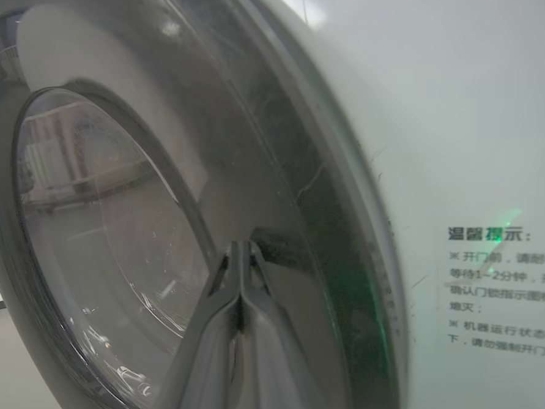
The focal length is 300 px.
The distance between the lens and point (522, 56) is 4.4 inches.
As the crow flies, point (541, 97) to point (30, 389) is 45.7 inches.
Measured point to point, point (522, 6) and point (492, 2) are 0.4 inches apart.
